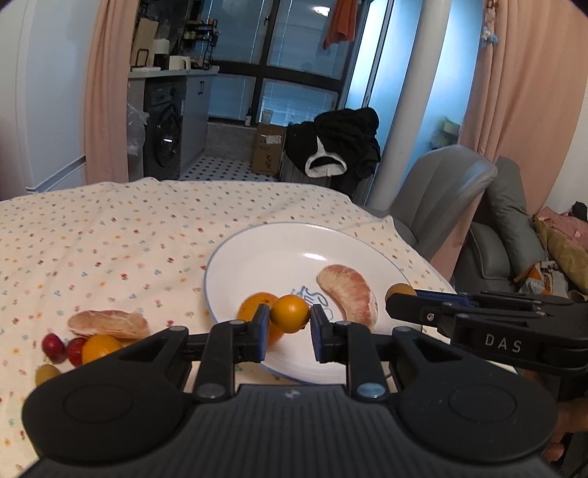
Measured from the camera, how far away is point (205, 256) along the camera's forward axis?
0.301 metres

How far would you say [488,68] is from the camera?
71.3cm

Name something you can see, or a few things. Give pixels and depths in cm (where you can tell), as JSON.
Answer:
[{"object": "grey chair", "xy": [445, 191], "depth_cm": 95.1}, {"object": "white plate", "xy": [279, 242], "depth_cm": 30.9}, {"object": "greenish fruit", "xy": [46, 373]}, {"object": "floral tablecloth", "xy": [110, 239], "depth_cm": 28.7}, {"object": "peeled pomelo segment", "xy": [349, 294], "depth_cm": 27.0}]

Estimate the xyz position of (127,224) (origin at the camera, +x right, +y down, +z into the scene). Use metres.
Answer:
(-0.219, -0.028, 0.318)

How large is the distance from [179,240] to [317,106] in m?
2.608

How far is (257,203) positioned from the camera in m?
0.438

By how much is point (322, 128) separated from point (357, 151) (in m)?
0.182

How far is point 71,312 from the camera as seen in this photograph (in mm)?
192

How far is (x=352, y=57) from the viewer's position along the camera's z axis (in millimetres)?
2058

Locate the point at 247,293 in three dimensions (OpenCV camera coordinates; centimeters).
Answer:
(-4.2, 4.5, 25.7)

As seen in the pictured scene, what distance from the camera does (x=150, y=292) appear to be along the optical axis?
24.0 cm

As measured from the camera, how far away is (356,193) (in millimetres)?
1320

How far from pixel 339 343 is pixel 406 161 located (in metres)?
1.256

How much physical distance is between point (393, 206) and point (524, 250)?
0.719 m

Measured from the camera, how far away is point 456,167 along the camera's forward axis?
923 millimetres

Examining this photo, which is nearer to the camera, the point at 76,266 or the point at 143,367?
the point at 143,367

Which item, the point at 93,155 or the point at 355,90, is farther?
the point at 355,90
